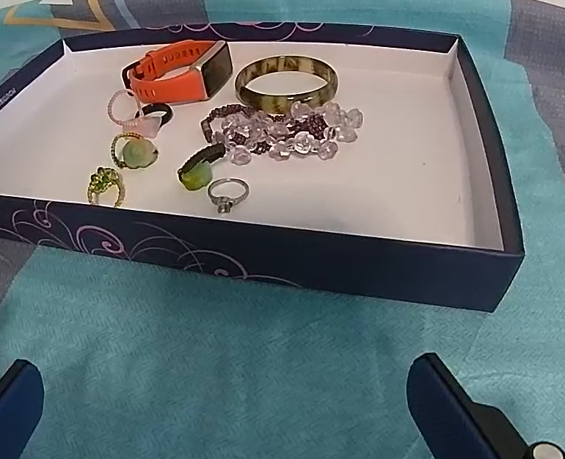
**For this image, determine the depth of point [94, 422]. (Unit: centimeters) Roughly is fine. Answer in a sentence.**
The range from the camera to point [94, 422] is 13cm.

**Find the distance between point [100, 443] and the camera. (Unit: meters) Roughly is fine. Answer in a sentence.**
The z-distance from the camera to point [100, 443] is 0.12m.

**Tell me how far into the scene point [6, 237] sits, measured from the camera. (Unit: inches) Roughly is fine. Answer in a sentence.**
The distance between the lens and point [6, 237] is 7in.

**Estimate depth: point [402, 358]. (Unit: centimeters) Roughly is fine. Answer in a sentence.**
Point [402, 358] has a depth from the camera of 14cm.

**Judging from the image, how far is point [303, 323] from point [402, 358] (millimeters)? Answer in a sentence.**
The vector from point [303, 323] to point [402, 358] has a length of 37mm.

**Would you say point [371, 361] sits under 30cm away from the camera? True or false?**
True

